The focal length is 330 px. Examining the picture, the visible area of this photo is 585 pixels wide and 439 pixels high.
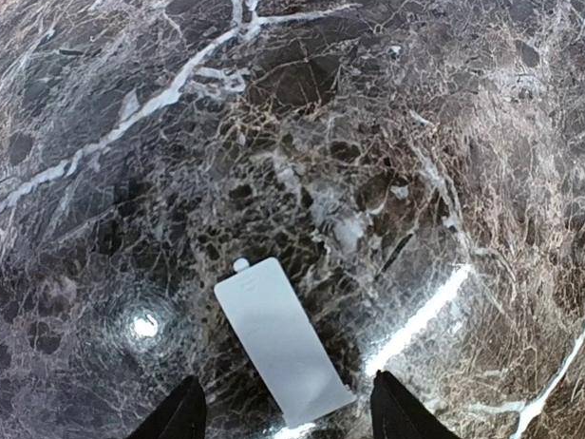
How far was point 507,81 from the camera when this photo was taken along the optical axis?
0.12 m

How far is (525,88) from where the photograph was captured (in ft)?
0.39

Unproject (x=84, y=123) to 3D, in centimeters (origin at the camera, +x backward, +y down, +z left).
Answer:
(-11.0, -3.9, 8.4)

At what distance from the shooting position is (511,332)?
0.11m

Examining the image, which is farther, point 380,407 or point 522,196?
point 522,196

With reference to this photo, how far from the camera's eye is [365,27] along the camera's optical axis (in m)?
0.12

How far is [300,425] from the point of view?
106 mm

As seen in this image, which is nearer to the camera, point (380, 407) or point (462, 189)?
point (380, 407)

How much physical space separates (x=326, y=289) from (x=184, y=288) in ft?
0.16

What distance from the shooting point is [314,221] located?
111mm

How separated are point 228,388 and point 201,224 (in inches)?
2.37

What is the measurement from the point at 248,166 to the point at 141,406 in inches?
4.00

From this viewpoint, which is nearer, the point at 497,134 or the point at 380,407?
the point at 380,407

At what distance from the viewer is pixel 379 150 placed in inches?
4.49

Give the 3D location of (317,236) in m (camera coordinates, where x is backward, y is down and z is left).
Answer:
(-0.111, 0.006, -0.009)

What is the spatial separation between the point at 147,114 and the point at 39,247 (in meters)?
0.07

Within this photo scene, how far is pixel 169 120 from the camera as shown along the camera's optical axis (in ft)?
0.36

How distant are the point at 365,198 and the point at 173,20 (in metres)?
0.11

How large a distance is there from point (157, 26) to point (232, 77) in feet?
0.15

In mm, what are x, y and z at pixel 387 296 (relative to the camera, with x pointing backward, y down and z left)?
(-111, 28, -34)

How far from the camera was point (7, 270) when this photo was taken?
0.341 ft
